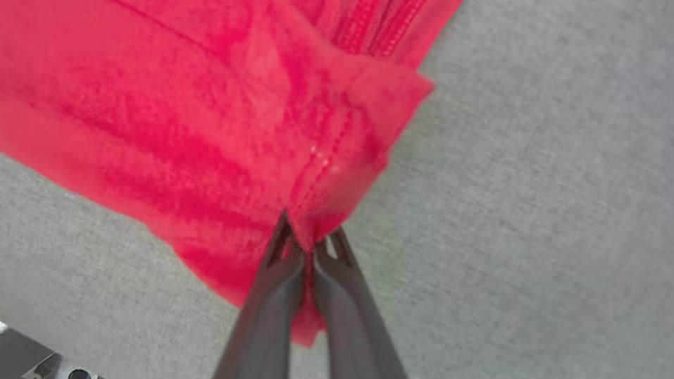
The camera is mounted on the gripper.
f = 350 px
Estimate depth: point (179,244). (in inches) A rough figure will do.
about 5 inches
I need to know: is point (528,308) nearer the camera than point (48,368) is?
yep
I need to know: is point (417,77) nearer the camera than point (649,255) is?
yep
